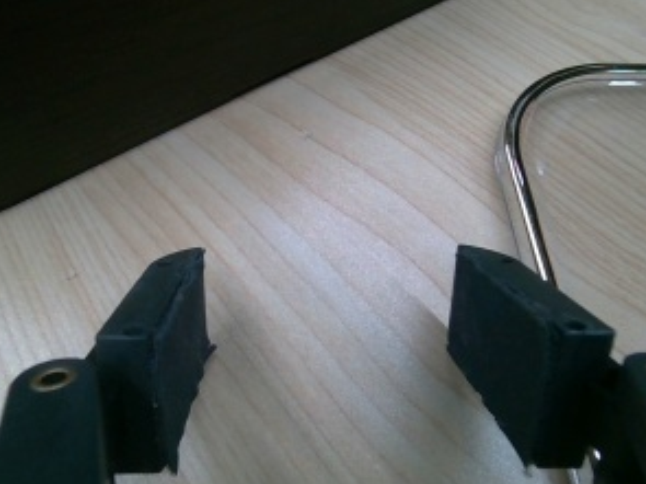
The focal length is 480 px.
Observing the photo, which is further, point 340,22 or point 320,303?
point 340,22

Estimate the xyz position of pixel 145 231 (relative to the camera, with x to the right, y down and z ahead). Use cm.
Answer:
(-4.6, -0.3, 12.0)

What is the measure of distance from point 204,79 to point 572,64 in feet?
0.393

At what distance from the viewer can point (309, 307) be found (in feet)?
0.365

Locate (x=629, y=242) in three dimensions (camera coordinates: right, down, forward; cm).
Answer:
(7.7, 0.0, 12.6)

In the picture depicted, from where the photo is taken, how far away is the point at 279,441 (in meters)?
0.096

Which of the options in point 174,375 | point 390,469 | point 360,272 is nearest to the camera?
point 174,375

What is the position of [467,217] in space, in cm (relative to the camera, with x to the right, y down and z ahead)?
(3.7, -0.6, 12.7)

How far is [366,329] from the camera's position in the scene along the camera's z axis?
10.9 centimetres

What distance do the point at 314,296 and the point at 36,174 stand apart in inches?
3.07

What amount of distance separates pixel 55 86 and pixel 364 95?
3.44 inches

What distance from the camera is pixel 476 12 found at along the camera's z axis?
0.579 feet

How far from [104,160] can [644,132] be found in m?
0.157

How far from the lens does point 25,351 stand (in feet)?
0.332

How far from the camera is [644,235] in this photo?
12.7 cm

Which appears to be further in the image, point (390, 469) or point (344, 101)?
point (344, 101)

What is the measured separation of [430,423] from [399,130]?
0.272 feet

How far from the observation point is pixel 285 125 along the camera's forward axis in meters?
0.142

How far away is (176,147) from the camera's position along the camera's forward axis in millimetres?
135

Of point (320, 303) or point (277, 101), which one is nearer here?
point (320, 303)

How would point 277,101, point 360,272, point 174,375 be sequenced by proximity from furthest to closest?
point 277,101 > point 360,272 > point 174,375

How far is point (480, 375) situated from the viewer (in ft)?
0.265

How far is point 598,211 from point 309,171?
7.7 cm
